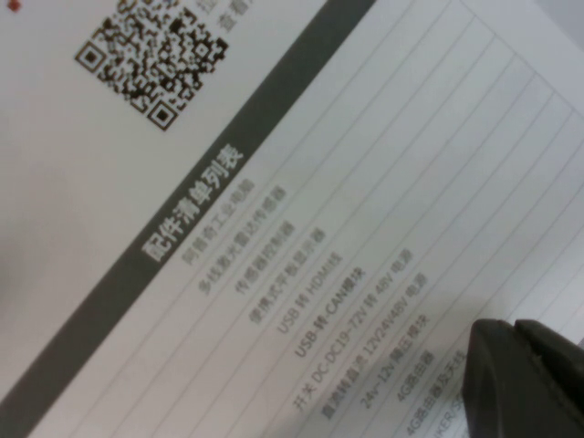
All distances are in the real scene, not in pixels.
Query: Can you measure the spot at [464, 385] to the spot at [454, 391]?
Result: 0.4 centimeters
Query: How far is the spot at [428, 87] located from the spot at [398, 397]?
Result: 6.7 centimeters
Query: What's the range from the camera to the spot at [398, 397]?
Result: 11.7 centimeters
